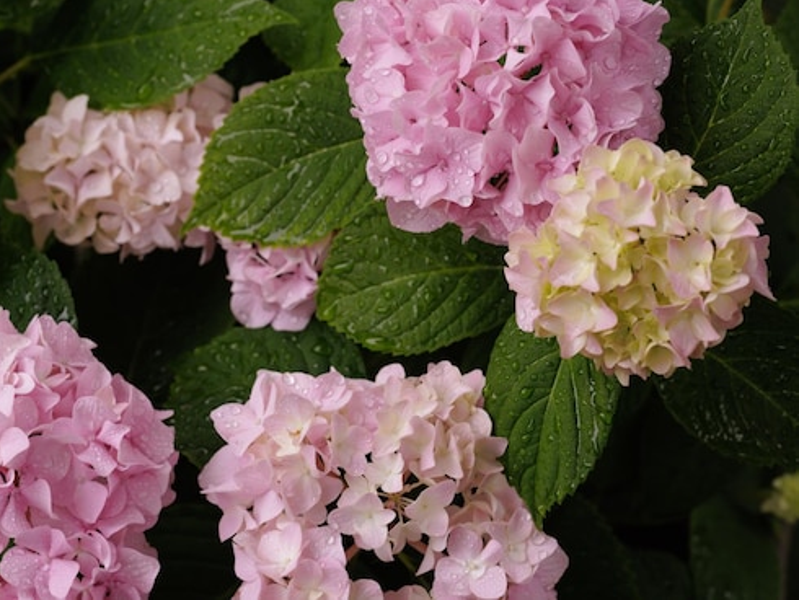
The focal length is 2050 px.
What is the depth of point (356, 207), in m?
0.95
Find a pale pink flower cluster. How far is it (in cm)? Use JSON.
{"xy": [374, 489], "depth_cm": 86.4}
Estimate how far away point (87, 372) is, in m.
0.88
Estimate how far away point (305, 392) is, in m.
0.89
